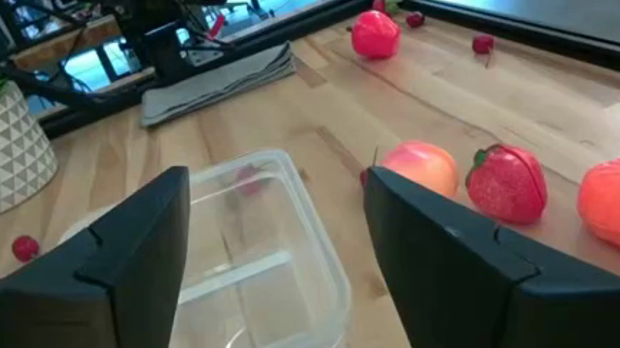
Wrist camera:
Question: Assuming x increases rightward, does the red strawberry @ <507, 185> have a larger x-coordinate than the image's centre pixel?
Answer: Yes

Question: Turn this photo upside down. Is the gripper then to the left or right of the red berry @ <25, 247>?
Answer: Left

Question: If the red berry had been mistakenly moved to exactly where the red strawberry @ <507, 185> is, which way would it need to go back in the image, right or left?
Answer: Left

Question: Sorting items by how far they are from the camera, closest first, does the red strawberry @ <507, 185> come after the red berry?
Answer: No

